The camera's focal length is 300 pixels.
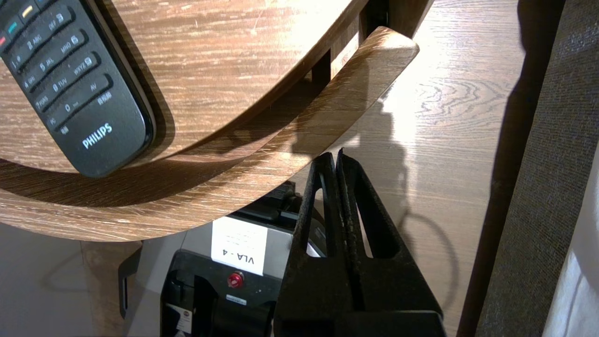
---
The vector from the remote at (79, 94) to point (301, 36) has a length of 9 centimetres.
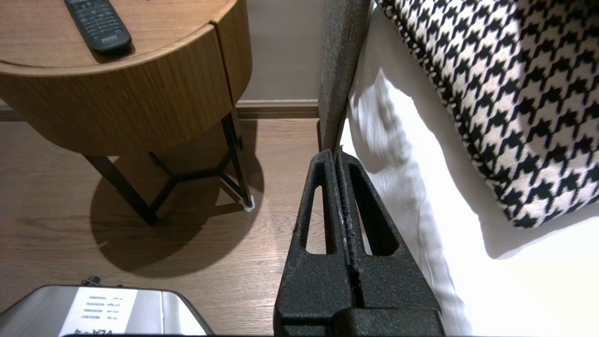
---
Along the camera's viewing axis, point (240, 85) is 57 centimetres out.
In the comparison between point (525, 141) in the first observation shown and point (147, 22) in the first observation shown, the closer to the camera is point (147, 22) in the first observation shown.
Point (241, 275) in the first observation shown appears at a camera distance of 59 centimetres.
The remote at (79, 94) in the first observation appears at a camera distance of 11 centimetres.
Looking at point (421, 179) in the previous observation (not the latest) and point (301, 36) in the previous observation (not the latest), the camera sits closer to point (301, 36) in the previous observation (not the latest).
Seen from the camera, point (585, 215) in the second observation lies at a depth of 24 centimetres.
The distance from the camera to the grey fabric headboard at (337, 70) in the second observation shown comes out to 61 centimetres.
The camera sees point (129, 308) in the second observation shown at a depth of 56 centimetres.
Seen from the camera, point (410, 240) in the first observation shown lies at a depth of 67 centimetres.
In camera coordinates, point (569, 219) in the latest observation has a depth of 24 centimetres.
